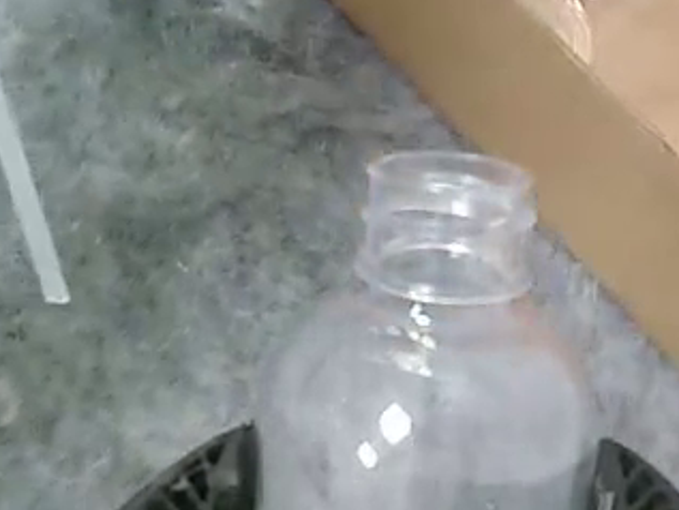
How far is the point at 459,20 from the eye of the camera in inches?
7.71

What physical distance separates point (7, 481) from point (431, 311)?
0.100 m

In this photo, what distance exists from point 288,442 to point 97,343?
0.080 m

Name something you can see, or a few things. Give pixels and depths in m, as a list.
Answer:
- uncapped bottle [438,352]: 0.124 m

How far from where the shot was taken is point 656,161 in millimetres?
177

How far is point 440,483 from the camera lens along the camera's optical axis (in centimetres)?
12.0

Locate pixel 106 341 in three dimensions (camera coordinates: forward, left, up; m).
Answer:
(0.196, 0.046, -0.017)

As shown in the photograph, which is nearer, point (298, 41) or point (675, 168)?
point (675, 168)

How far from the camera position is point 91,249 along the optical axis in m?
0.202

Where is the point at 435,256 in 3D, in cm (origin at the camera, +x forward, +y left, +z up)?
(12.8, -1.3, 0.0)

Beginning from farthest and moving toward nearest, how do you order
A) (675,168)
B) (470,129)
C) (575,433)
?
(470,129) → (675,168) → (575,433)

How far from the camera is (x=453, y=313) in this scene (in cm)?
12.7

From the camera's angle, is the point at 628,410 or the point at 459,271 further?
the point at 628,410

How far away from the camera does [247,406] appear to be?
0.195 meters

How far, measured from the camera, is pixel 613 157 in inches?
7.31

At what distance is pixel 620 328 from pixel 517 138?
0.160 ft

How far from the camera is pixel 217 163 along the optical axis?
8.38 inches

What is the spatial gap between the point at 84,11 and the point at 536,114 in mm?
103
